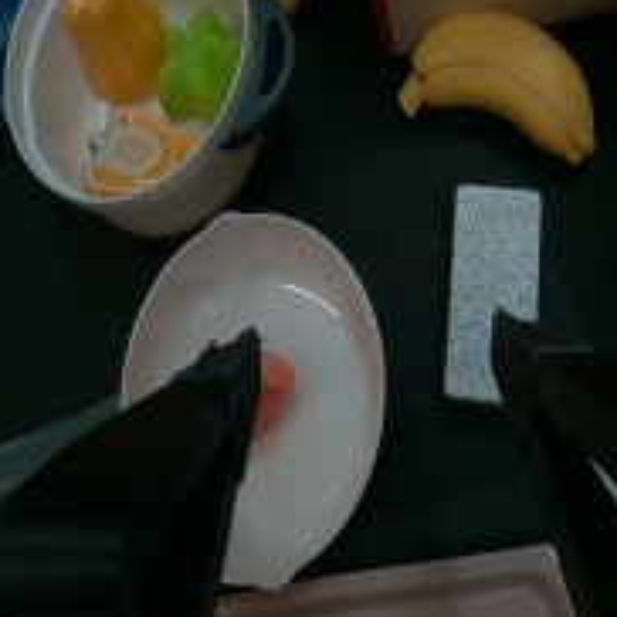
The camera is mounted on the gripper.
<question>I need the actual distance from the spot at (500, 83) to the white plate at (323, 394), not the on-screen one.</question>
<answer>Roughly 14.0 centimeters.</answer>
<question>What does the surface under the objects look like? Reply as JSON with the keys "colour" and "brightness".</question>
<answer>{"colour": "black", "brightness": "dark"}</answer>
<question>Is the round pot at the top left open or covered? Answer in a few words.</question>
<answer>Open, with no lid on.</answer>
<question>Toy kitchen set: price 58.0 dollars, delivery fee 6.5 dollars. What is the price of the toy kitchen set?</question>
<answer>58.0 dollars</answer>
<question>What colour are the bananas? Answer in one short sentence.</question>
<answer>The bananas are yellow.</answer>
